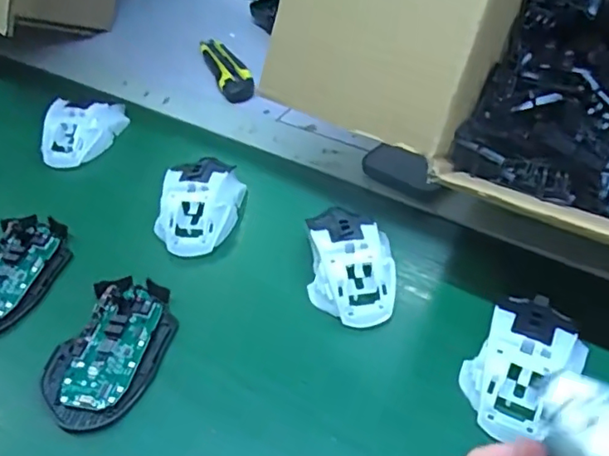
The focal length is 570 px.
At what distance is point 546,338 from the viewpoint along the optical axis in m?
0.367

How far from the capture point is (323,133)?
60.1 centimetres

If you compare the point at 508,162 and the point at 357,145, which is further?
the point at 357,145

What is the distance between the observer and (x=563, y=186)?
35.4 cm

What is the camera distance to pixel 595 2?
37.7 centimetres

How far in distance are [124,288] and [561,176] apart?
0.316 metres

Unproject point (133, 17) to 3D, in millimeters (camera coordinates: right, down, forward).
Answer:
(-249, -307, 839)

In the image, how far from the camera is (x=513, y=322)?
0.375 metres

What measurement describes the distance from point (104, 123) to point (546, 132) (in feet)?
1.409

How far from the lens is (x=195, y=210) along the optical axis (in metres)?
0.488

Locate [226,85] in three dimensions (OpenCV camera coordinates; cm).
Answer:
(-8.8, -16.1, 65.0)

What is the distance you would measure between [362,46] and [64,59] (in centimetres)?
39.2

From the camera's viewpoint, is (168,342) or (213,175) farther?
(213,175)

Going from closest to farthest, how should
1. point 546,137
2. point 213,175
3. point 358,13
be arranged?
point 546,137
point 213,175
point 358,13

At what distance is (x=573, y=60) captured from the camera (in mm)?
380

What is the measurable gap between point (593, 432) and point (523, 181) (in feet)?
0.527

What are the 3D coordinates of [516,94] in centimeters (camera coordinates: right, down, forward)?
(14.2, -9.0, 38.5)

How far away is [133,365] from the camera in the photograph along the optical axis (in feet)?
1.300

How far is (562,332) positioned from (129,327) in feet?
0.974

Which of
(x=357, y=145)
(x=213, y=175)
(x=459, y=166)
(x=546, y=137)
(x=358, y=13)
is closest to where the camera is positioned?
(x=546, y=137)

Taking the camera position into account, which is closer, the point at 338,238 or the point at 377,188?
the point at 338,238

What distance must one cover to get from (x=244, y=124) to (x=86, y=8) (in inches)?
12.94

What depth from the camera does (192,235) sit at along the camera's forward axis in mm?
488
